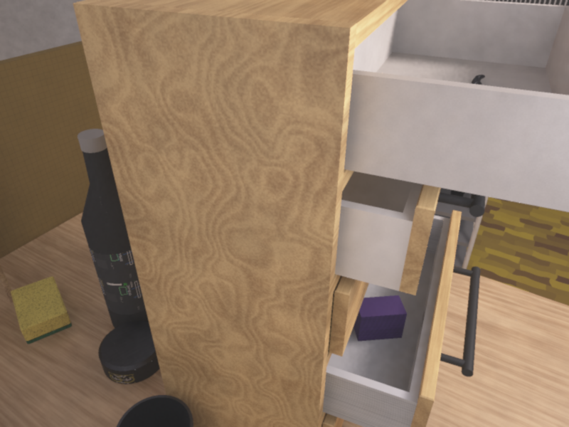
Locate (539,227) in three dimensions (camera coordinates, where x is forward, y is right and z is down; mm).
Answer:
(2347, 1333, 73)

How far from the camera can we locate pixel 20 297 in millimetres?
678

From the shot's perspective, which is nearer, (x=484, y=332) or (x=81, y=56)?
(x=484, y=332)

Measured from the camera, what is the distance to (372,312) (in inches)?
19.76

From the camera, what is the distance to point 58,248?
2.723 ft

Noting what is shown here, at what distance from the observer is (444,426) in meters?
0.546

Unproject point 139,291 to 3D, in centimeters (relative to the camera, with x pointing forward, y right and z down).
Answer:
(62.7, -20.3, 10.9)

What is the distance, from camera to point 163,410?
1.644 feet

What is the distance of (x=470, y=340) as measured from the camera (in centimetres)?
46.7

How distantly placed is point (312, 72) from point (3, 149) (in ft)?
2.619

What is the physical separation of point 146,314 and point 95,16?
47.0cm

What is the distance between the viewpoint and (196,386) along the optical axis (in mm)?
475

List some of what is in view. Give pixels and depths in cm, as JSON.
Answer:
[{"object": "can", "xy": [129, 353], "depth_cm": 59.1}, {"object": "sponge", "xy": [40, 309], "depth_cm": 65.8}]

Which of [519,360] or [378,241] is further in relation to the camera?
[519,360]

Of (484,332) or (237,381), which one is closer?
(237,381)

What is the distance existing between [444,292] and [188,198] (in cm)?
30.0

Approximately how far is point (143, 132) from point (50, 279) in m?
0.507

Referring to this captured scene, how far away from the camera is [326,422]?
455 millimetres
